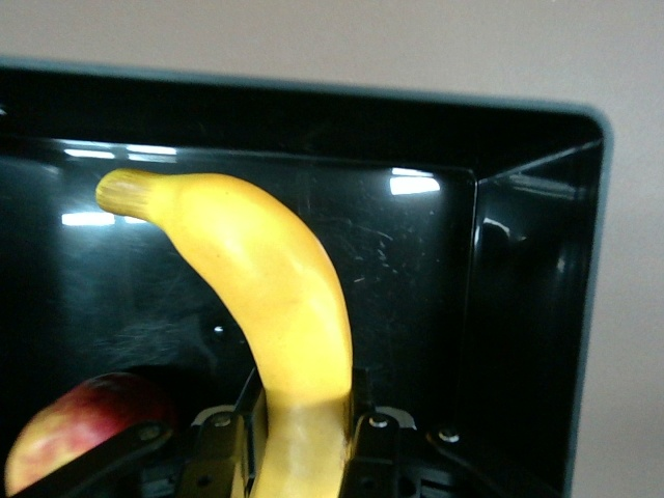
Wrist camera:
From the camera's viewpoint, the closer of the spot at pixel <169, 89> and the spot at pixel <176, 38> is the spot at pixel <169, 89>.
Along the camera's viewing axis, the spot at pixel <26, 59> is 5 in out.
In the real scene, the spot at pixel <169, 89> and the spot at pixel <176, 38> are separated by 4 in, point to point.
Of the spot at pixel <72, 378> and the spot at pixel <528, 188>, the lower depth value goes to the spot at pixel <528, 188>.
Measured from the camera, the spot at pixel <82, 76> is 5 in away.
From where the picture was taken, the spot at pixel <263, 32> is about 9 in away.
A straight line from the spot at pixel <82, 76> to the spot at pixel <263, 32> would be 5 in long.
